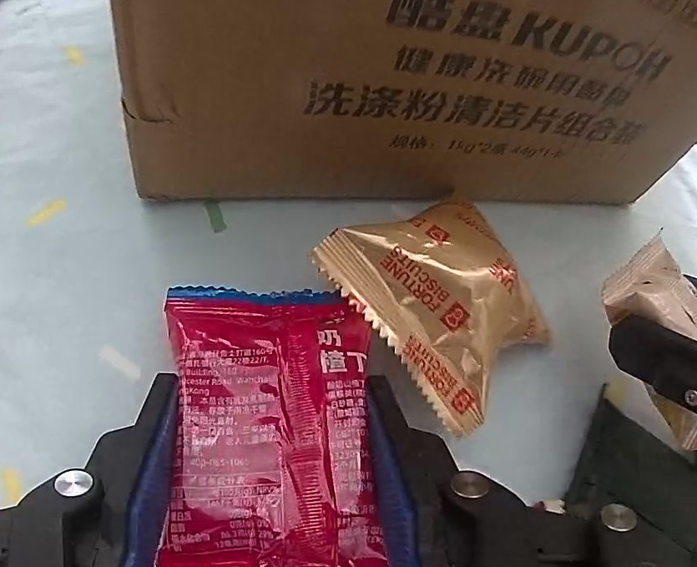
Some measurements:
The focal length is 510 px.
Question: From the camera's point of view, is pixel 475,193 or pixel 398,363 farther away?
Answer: pixel 475,193

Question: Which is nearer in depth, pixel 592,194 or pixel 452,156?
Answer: pixel 452,156

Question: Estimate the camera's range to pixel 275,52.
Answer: 12 centimeters

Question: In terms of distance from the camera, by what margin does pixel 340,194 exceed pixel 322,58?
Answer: 6 centimeters

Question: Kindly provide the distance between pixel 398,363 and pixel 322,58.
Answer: 9 centimeters

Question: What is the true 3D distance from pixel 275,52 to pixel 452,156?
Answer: 8 centimeters

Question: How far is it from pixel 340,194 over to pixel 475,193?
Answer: 6 centimeters

